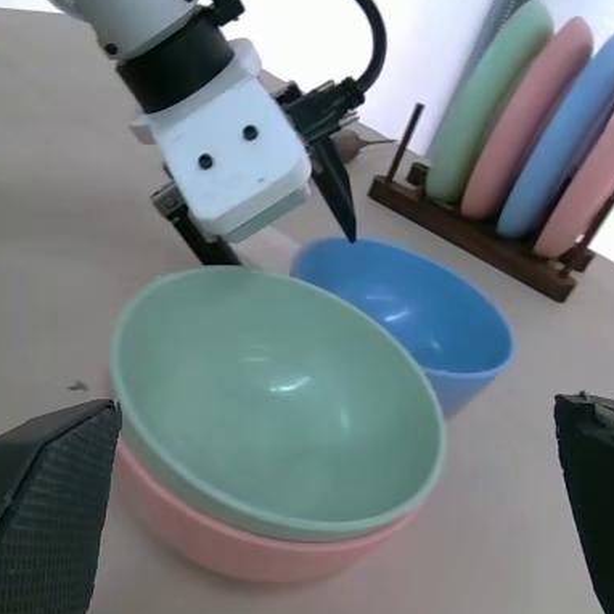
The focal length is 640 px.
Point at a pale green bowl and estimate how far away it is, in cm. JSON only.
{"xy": [272, 399], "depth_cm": 30.4}
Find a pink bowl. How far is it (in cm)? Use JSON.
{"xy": [256, 547], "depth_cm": 20.6}
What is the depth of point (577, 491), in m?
0.092
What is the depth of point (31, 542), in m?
0.070
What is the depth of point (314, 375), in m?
0.308
